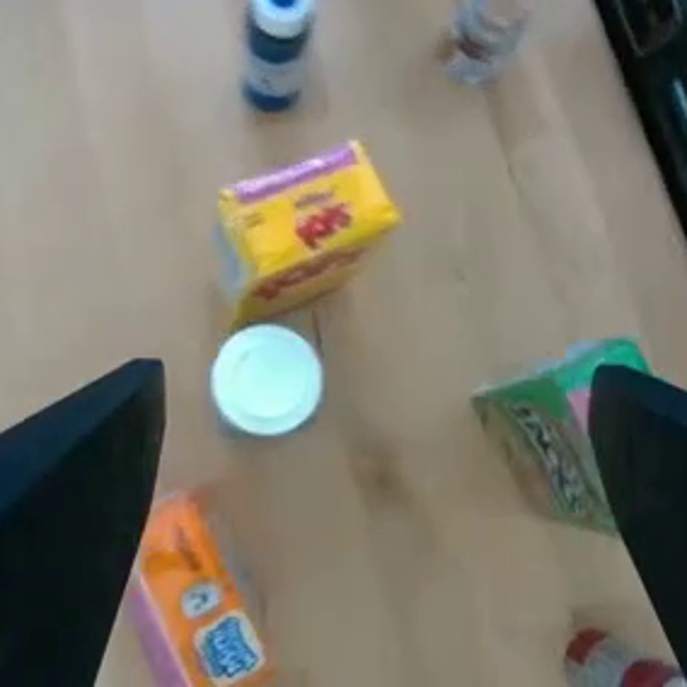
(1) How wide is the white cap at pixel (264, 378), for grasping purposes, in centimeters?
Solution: 4.5 centimeters
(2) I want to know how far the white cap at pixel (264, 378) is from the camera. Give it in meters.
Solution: 0.318 meters
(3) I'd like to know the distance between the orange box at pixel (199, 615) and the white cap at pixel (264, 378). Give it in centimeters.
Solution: 9.1 centimeters
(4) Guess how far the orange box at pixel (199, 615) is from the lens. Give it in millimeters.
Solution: 277 millimeters
